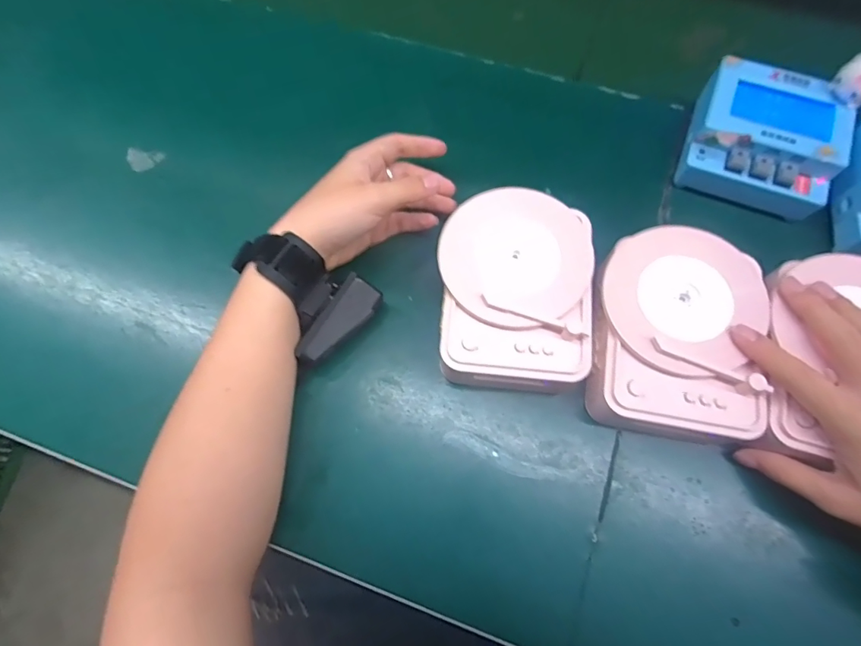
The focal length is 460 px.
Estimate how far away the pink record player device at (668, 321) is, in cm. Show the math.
Edges: (677, 225), (677, 438)
Actual size ≈ 14.4 cm
Size in pixels = 438 - 225 = 213 px
Depth = focal length * actual size / size in pixels = 460 * 14.4 / 213 = 31.1 cm
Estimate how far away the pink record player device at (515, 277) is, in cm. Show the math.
Edges: (515, 187), (515, 389)
Actual size ≈ 14.2 cm
Size in pixels = 389 - 187 = 202 px
Depth = focal length * actual size / size in pixels = 460 * 14.2 / 202 = 32.3 cm
